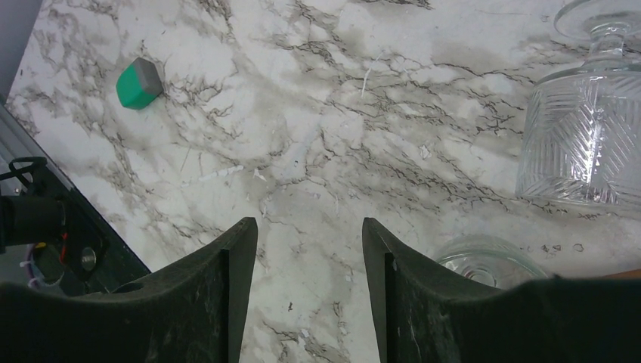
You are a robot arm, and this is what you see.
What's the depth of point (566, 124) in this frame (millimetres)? Somewhere near 200mm.
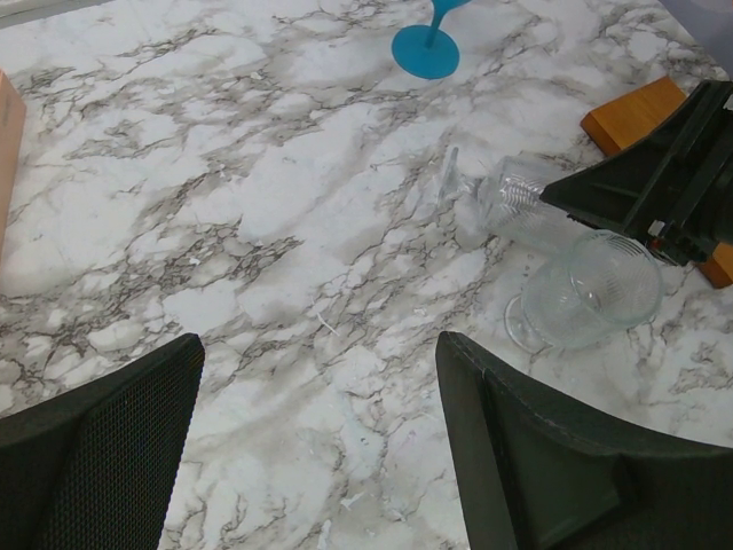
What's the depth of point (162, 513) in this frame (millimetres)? Somewhere near 114mm.
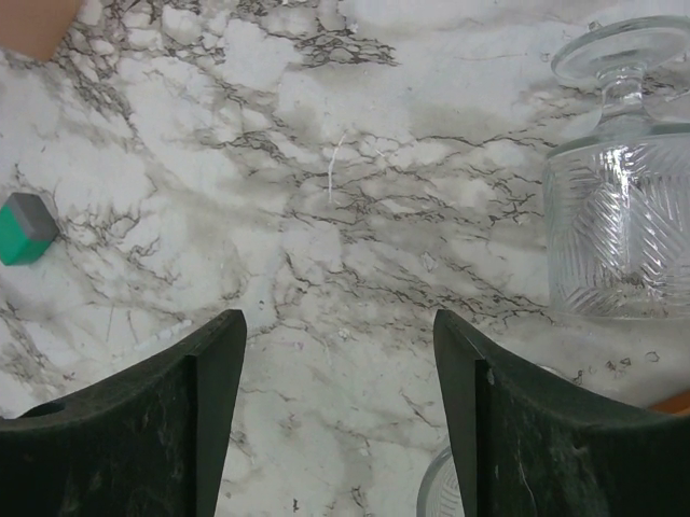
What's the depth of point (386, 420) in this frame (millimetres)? Somewhere near 280mm.
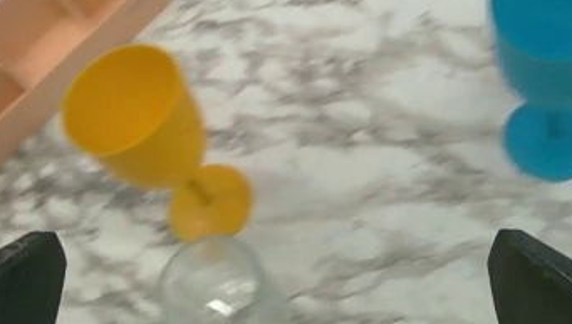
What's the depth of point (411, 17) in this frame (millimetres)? Somewhere near 648mm.
